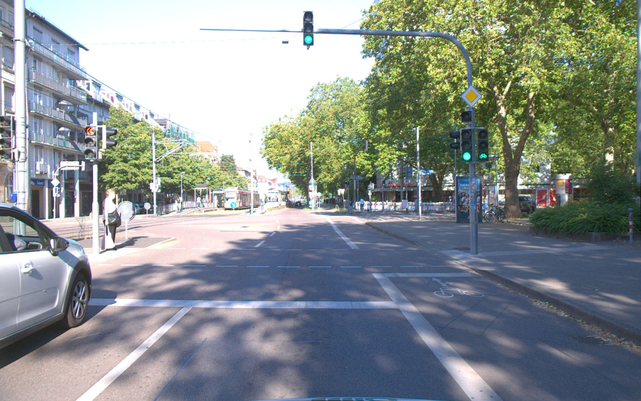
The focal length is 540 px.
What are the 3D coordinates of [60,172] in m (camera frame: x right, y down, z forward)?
(-27.91, -2.47, 56.69)

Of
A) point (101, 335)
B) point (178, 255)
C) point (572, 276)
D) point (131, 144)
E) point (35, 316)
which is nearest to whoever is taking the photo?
point (35, 316)

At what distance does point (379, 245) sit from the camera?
18097mm

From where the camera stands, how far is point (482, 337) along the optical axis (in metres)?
6.36

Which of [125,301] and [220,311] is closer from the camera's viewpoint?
[220,311]

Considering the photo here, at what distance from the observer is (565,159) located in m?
69.1

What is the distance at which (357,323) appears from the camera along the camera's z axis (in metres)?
6.86

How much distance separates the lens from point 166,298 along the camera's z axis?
8.32 metres

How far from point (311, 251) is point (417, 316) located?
875 centimetres

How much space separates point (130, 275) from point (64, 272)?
486 centimetres

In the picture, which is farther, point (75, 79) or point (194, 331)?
point (75, 79)

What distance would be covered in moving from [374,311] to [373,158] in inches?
2474

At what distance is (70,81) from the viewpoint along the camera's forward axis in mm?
62083

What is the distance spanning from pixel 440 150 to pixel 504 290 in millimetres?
56146

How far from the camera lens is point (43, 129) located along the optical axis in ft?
177

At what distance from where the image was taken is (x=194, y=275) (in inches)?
426

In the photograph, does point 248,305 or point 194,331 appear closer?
point 194,331

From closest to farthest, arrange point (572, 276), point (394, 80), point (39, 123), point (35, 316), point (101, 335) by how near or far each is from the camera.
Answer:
point (35, 316) → point (101, 335) → point (572, 276) → point (394, 80) → point (39, 123)

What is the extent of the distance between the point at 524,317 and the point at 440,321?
1.20 meters

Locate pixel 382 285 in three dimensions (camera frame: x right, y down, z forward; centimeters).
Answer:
(101, 152, 971)

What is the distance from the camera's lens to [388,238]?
73.0ft

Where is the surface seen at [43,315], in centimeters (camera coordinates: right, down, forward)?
(-282, 113, 540)

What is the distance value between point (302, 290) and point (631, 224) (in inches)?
459
